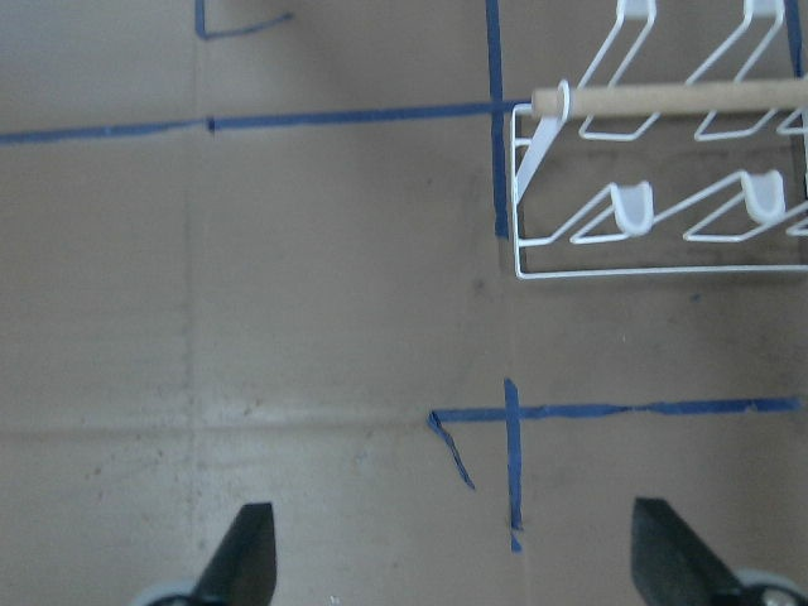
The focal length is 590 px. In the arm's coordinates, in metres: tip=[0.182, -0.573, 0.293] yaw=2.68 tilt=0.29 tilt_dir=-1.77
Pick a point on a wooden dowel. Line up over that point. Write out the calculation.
Wooden dowel: at (682, 96)
Going straight down, the gripper lands at: (455, 442)
Error right in the picture: about 0.118 m
Error up in the picture: about 0.176 m
Picture right, in the arm's axes = (cos(yaw), sin(yaw)) = (cos(2.68), sin(2.68)) = (-0.895, 0.445)
Picture up, in the arm's axes = (-sin(yaw), cos(yaw)) = (-0.445, -0.895)
Move = error right * picture right + error up * picture up = 0.118 * (-0.895, 0.445) + 0.176 * (-0.445, -0.895) = (-0.184, -0.105) m
Goal = tip + move = (0.182, -0.573) + (-0.184, -0.105) = (-0.002, -0.678) m
Length of the move = sqrt((-0.184)^2 + (-0.105)^2) = 0.212 m
Lined up before the move (within 0.02 m)? 0.212 >= 0.02, so no
